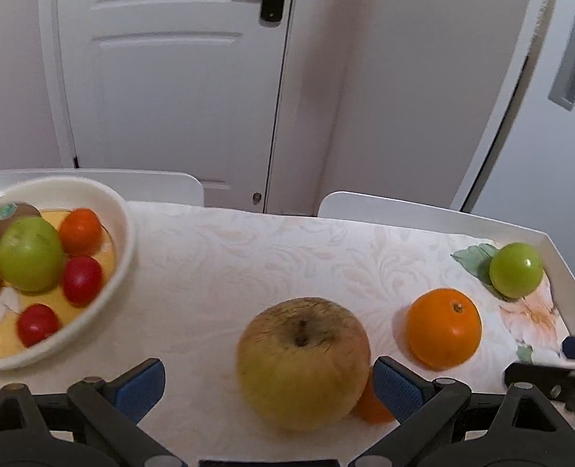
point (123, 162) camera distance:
48.0 inches
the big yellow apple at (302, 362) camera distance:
6.1 inches
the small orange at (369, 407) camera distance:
7.0 inches
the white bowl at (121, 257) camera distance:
9.3 inches
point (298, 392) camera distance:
5.9 inches
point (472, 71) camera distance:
14.1 inches
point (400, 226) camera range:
12.9 inches
